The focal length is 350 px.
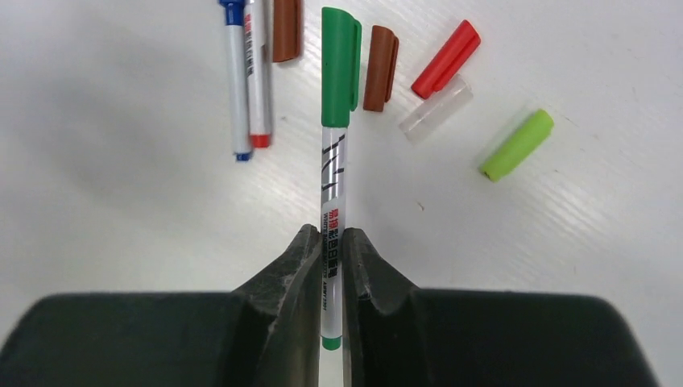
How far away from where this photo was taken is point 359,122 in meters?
0.190

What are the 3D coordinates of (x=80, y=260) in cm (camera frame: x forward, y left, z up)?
(22.3, 16.8, -4.5)

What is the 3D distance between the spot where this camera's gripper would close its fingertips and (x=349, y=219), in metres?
0.053

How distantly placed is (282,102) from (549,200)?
0.512ft

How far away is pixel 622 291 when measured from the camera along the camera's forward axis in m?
0.196

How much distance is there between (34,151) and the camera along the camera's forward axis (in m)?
0.210

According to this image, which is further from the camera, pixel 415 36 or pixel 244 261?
pixel 244 261

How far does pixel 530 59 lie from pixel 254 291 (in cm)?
17.7

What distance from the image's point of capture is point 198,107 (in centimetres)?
19.5

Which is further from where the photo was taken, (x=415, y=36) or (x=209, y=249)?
(x=209, y=249)

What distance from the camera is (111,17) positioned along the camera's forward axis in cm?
18.9

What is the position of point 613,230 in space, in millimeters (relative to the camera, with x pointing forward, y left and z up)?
(189, -151, -21)

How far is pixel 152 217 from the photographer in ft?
0.696

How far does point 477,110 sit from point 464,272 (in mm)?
92

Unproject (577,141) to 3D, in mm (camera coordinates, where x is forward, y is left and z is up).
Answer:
(181, -126, 27)

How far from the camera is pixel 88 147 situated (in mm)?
206

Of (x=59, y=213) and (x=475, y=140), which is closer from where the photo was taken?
(x=475, y=140)

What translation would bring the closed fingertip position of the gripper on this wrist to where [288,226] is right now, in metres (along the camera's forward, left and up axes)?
(0.057, 0.027, -0.002)

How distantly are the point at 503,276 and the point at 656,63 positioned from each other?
0.132 m

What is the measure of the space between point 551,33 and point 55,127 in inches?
11.07

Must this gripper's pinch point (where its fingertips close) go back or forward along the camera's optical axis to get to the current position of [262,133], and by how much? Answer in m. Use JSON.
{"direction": "forward", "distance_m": 0.037}

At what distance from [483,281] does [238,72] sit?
0.180m

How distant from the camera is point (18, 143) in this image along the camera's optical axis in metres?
0.210

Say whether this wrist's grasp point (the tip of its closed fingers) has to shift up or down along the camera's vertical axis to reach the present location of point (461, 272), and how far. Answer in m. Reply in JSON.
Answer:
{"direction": "down", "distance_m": 0.028}

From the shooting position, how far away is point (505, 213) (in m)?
0.193
